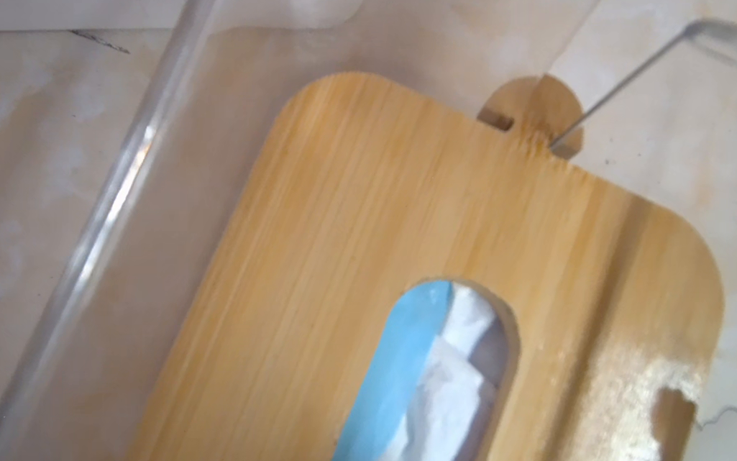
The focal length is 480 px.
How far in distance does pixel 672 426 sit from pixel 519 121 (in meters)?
0.071

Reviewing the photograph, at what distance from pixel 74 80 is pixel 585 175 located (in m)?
0.172

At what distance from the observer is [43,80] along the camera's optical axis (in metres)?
0.175

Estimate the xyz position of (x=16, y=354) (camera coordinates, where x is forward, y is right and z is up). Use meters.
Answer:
(0.157, -0.118, -0.039)

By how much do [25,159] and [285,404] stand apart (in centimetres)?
13.9

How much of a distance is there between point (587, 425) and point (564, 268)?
3.2 cm

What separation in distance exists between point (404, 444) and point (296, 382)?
0.026 meters

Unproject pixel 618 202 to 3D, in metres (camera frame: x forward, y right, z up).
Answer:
(0.112, 0.057, 0.006)

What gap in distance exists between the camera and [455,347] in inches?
4.18

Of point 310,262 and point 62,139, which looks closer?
point 310,262

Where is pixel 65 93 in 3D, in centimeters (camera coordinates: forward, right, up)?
(17.5, -10.9, 4.5)

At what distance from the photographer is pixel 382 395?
3.95 inches

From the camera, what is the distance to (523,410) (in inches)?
4.05

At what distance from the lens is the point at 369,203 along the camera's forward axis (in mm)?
105

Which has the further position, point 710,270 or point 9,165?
point 9,165

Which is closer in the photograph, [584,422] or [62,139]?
[584,422]

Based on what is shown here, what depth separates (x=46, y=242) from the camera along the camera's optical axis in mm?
165

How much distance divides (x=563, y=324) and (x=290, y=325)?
59 millimetres

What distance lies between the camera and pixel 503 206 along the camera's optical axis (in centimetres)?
10.9

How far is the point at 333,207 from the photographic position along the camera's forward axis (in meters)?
0.104

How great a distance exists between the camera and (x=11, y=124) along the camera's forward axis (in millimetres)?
172
